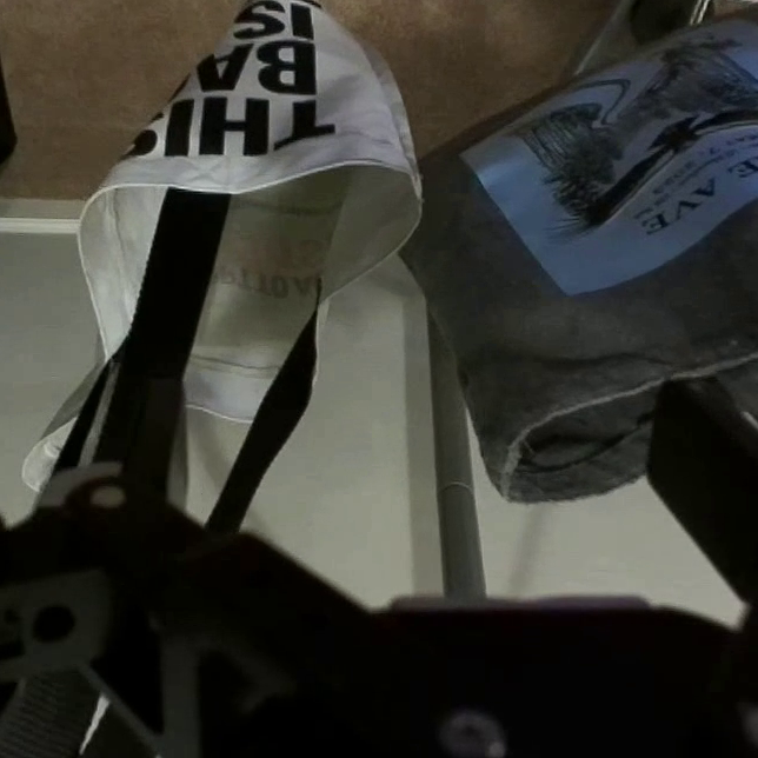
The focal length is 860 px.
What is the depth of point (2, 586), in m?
0.109
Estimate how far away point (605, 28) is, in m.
1.003
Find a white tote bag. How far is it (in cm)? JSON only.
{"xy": [277, 132], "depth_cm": 44.4}
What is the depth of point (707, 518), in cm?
14.2
